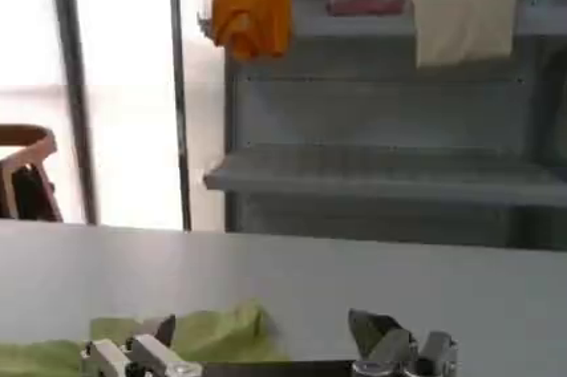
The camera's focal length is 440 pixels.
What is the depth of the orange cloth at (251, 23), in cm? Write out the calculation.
True span ≈ 17.9 cm
Opposite edges: (213, 23), (291, 23)
Apparent span = 291 − 213 = 78 px
Distance = focal length × true span ÷ apparent span = 440 × 17.9 ÷ 78 = 101.0 cm
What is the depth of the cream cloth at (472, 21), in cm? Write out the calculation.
True span ≈ 19.5 cm
Opposite edges: (416, 27), (514, 18)
Apparent span = √((514 − 416)² + (27 − 18)²) = 98 px
Distance = focal length × true span ÷ apparent span = 440 × 19.5 ÷ 98 = 87.6 cm
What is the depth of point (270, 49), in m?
0.98
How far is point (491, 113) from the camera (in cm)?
129.8
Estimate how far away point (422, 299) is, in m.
0.42
